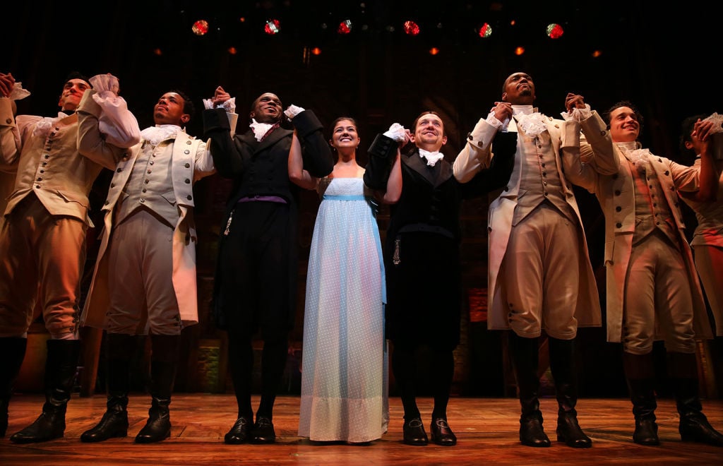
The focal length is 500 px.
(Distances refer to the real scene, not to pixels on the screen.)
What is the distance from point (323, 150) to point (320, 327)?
928mm

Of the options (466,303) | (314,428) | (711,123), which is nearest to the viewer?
(314,428)

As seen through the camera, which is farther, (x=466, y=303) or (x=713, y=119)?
(x=466, y=303)

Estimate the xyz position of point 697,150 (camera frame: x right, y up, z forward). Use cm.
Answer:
(217, 53, 325)

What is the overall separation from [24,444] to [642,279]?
10.5 feet

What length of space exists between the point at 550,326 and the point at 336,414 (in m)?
1.17

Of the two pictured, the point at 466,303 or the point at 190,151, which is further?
the point at 466,303

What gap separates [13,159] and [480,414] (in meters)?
3.68

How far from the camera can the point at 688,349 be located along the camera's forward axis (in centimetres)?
271

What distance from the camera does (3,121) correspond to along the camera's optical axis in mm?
2797

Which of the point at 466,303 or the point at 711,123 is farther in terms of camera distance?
the point at 466,303

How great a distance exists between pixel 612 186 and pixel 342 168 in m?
1.59

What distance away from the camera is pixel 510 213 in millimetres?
2645

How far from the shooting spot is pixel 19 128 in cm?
295

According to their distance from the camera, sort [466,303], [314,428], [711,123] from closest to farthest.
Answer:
[314,428]
[711,123]
[466,303]

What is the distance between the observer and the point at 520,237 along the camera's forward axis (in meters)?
2.61

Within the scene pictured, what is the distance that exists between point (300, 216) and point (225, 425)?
3.81 m

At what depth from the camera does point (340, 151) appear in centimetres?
299

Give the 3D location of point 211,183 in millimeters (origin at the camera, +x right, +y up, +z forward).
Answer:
(-2026, 663, 6777)

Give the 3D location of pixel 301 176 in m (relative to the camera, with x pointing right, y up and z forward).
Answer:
(-0.32, 0.30, 2.68)

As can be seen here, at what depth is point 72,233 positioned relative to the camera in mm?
2662

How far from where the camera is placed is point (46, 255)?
8.49 feet

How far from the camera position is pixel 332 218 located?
278 cm
